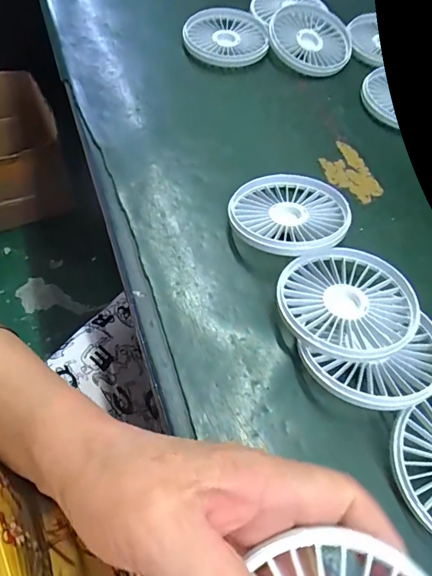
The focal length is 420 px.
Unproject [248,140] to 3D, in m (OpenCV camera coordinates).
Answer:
(0.029, -0.134, 0.386)

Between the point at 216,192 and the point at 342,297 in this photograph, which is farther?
the point at 216,192

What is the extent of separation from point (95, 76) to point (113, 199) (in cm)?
15.7

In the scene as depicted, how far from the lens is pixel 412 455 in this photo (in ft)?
0.795

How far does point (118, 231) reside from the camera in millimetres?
323

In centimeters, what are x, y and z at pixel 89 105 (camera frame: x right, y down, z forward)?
(-11.7, -16.8, 39.0)

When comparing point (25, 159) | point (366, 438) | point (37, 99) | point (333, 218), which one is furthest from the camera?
point (37, 99)

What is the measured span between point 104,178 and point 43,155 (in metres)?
0.713

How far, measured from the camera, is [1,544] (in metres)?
0.173

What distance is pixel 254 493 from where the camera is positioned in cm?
14.7

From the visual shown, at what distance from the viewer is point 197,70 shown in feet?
1.434

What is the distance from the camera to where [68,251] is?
1.110 metres

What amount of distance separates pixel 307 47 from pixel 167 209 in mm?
264

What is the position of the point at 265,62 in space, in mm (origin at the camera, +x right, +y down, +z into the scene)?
(53, -237, 447)

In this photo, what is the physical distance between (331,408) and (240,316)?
0.083 m

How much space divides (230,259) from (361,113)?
22.8cm

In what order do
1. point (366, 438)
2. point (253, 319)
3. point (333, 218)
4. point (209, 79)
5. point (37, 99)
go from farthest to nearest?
point (37, 99), point (209, 79), point (333, 218), point (253, 319), point (366, 438)

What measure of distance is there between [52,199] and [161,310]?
0.945 meters

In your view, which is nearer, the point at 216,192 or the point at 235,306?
the point at 235,306

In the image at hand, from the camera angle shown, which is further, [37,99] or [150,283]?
[37,99]

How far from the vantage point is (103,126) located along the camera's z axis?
15.20 inches

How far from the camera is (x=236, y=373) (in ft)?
0.882

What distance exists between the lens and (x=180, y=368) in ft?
0.886
